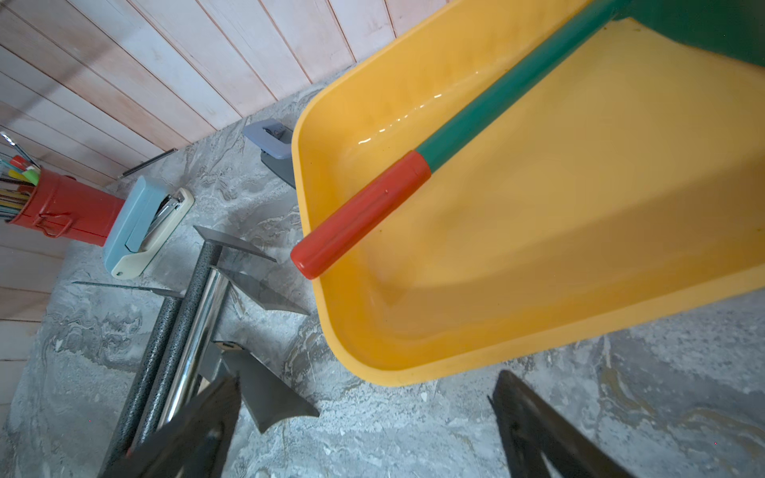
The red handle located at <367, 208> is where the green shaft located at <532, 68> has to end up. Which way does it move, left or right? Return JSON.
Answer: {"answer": "left"}
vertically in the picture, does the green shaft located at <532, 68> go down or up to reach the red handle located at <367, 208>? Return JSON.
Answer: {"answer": "down"}
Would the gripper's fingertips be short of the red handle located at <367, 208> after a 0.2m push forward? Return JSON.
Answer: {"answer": false}
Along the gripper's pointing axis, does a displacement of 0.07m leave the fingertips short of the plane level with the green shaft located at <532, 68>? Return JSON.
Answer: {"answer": true}
